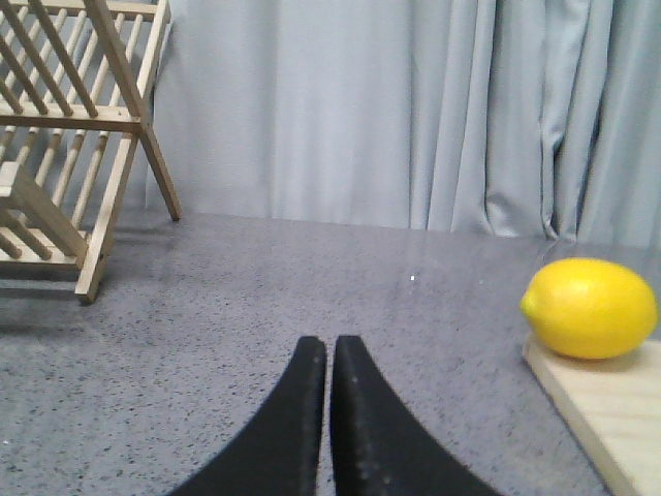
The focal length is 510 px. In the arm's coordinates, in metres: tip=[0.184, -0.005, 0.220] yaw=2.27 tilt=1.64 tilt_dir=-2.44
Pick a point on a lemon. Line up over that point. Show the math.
Lemon: pixel (589, 307)
Going straight down, the gripper lands: below the picture
Gap right in the picture ≈ 0.168 m
Gap up in the picture ≈ 0.189 m
Picture right, in the arm's axes = (cos(yaw), sin(yaw)) = (cos(2.27), sin(2.27)) = (-0.644, 0.765)
Picture up, in the arm's axes = (-sin(yaw), cos(yaw)) = (-0.765, -0.644)
Move = gap right × picture right + gap up × picture up = 0.168 × (-0.644, 0.765) + 0.189 × (-0.765, -0.644) = (-0.253, 0.007) m
Goal = tip + move = (0.184, -0.005) + (-0.253, 0.007) = (-0.069, 0.002) m
Length of the move = √((-0.253)² + 0.007²) = 0.253 m
Lined up to begin with (within 0.02 m)? 0.253 ≥ 0.02, so no
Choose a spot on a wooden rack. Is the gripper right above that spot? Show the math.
Wooden rack: pixel (86, 109)
Going straight down, the gripper lands: below the picture
Gap right in the picture ≈ -0.221 m
Gap up in the picture ≈ 0.386 m
Picture right, in the arm's axes = (cos(yaw), sin(yaw)) = (cos(2.27), sin(2.27)) = (-0.644, 0.765)
Picture up, in the arm's axes = (-sin(yaw), cos(yaw)) = (-0.765, -0.644)
Move = gap right × picture right + gap up × picture up = -0.221 × (-0.644, 0.765) + 0.386 × (-0.765, -0.644) = (-0.153, -0.418) m
Goal = tip + move = (0.184, -0.005) + (-0.153, -0.418) = (0.031, -0.423) m
Length of the move = √((-0.153)² + (-0.418)²) = 0.445 m
Lined up (within 0.02 m)? 0.445 ≥ 0.02, so no
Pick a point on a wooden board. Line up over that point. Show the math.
Wooden board: pixel (606, 398)
Going straight down, the gripper lands: below the picture
Gap right in the picture ≈ 0.174 m
Gap up in the picture ≈ 0.160 m
Picture right, in the arm's axes = (cos(yaw), sin(yaw)) = (cos(2.27), sin(2.27)) = (-0.644, 0.765)
Picture up, in the arm's axes = (-sin(yaw), cos(yaw)) = (-0.765, -0.644)
Move = gap right × picture right + gap up × picture up = 0.174 × (-0.644, 0.765) + 0.160 × (-0.765, -0.644) = (-0.234, 0.030) m
Goal = tip + move = (0.184, -0.005) + (-0.234, 0.030) = (-0.050, 0.025) m
Length of the move = √((-0.234)² + 0.030²) = 0.236 m
Lined up to begin with (within 0.02 m)? 0.236 ≥ 0.02, so no
